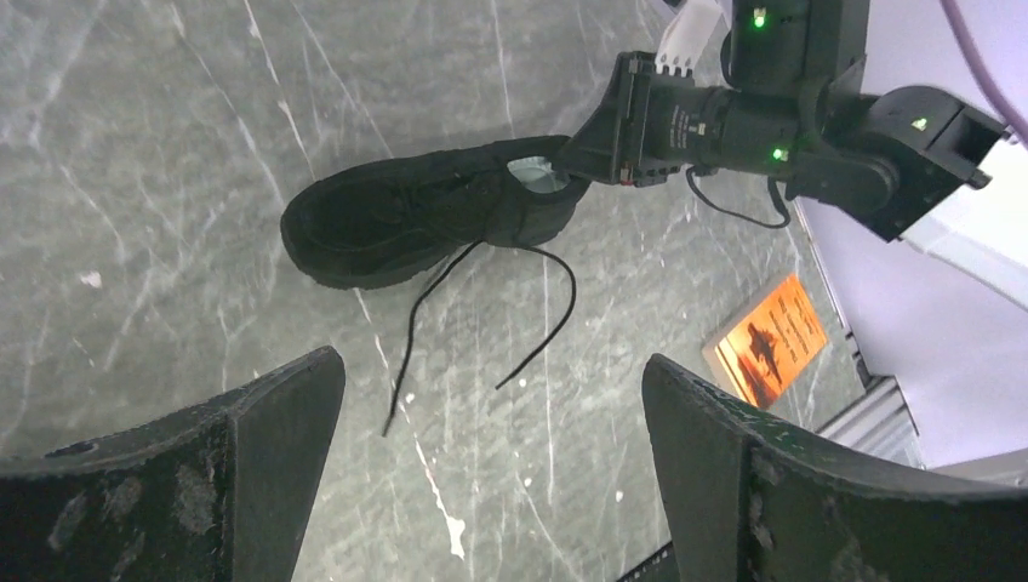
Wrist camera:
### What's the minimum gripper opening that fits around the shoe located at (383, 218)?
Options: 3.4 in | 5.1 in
3.4 in

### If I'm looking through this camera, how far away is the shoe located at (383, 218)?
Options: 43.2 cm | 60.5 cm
43.2 cm

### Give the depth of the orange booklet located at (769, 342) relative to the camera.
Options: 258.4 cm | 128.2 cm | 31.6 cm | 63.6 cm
63.6 cm

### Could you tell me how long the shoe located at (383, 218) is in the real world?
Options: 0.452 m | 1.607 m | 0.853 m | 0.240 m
0.240 m

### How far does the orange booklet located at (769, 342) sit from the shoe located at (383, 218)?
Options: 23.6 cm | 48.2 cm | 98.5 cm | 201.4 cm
48.2 cm

